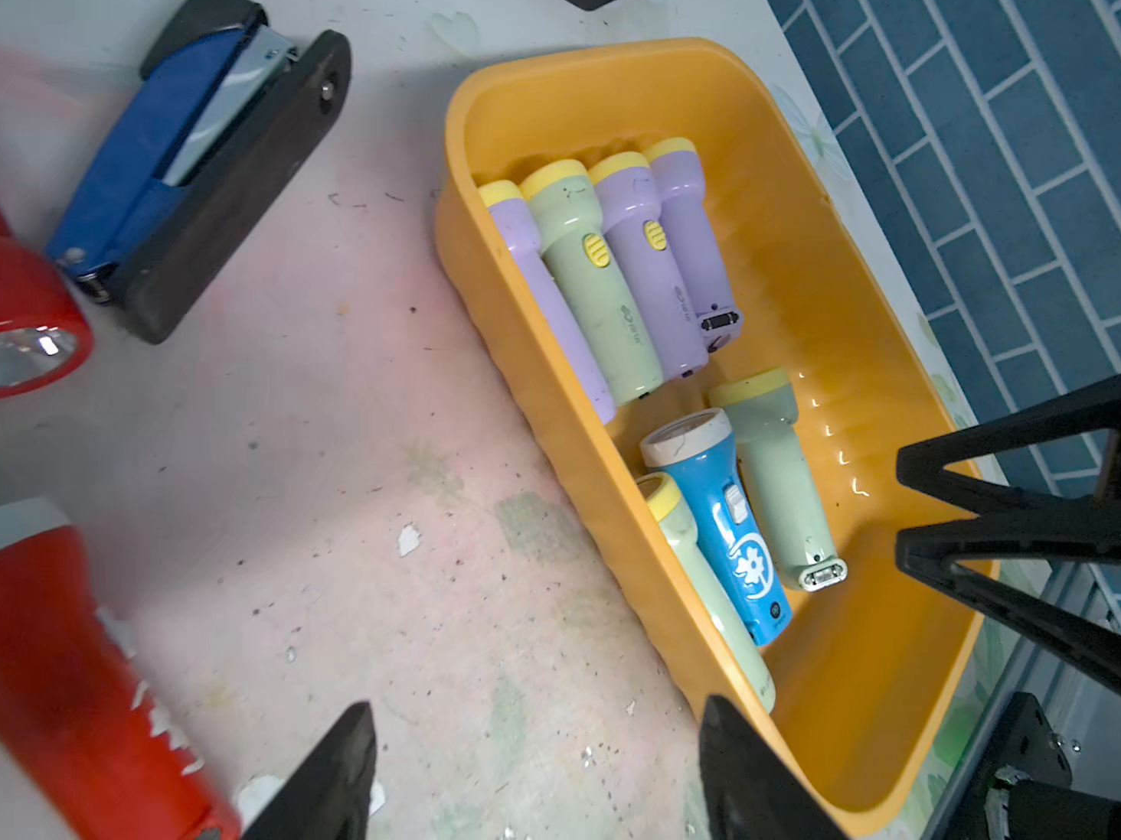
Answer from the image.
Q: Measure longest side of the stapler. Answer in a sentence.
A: The longest side of the stapler is approximately 136 mm.
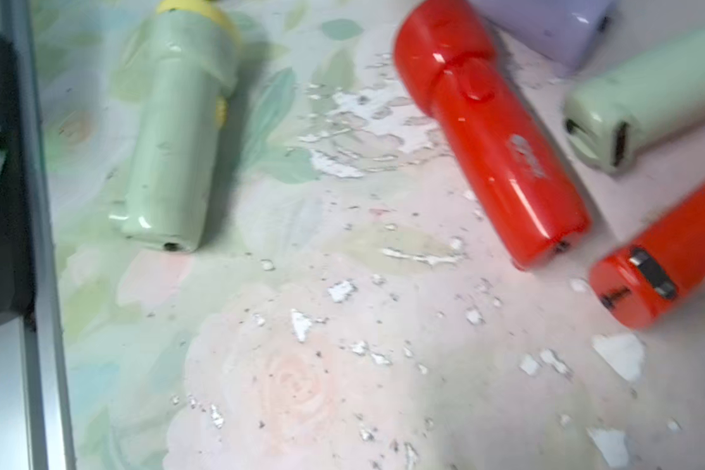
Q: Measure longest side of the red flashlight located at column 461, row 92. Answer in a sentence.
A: The longest side of the red flashlight located at column 461, row 92 is approximately 118 mm.
